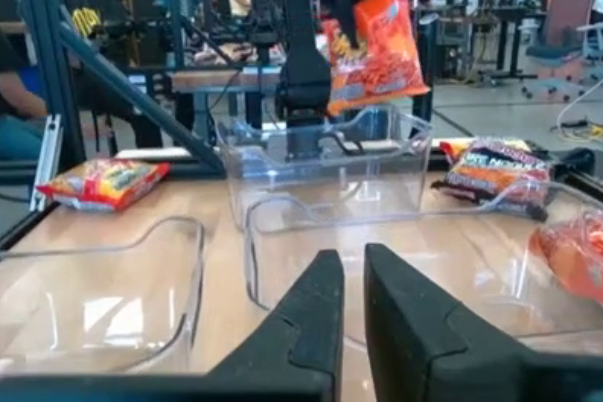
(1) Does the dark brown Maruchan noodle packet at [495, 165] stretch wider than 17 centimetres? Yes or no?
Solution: No.
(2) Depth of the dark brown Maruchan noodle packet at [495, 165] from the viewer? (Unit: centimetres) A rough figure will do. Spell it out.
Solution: Sixty-three centimetres.
